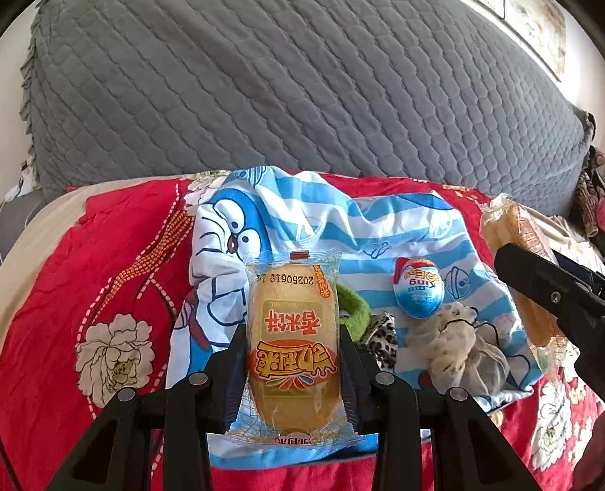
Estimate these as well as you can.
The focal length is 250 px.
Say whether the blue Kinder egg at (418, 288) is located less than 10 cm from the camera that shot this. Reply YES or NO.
NO
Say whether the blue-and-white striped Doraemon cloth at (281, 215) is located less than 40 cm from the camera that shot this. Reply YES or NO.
YES
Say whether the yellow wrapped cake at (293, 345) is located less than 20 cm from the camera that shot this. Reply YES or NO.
YES
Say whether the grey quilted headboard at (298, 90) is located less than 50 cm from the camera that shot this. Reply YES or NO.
YES
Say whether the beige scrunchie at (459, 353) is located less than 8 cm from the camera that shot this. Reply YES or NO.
NO
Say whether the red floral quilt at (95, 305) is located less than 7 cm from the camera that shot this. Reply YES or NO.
NO
